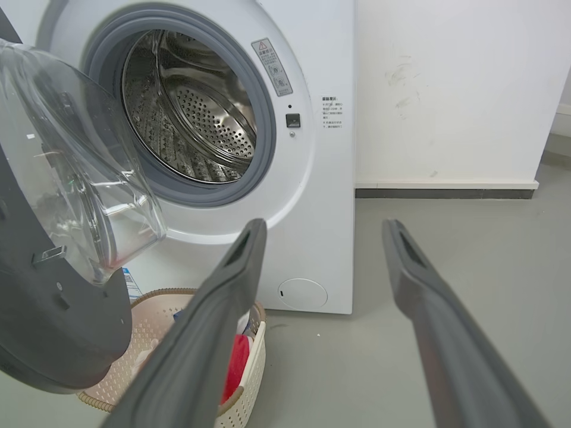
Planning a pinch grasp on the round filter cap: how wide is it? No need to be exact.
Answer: 11 centimeters
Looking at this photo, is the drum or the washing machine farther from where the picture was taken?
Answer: the drum
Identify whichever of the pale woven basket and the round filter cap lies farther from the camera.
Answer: the round filter cap
